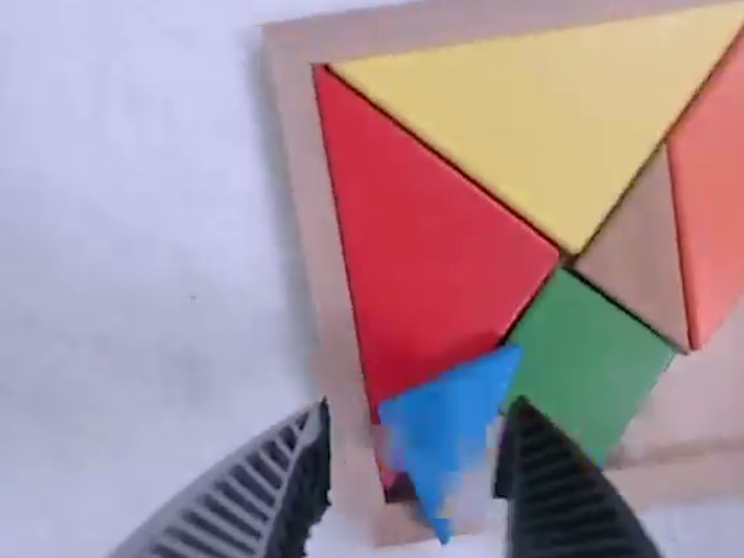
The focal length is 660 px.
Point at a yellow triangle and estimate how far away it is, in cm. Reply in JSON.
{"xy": [545, 119], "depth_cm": 14.7}
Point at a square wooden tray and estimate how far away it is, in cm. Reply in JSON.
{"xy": [317, 220], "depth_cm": 14.9}
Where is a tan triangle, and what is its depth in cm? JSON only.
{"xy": [640, 257], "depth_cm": 15.1}
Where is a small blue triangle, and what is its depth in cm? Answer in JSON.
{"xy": [450, 425], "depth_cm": 13.6}
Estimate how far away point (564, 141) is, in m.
0.148
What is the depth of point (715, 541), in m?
0.168
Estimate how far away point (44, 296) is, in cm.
15.8
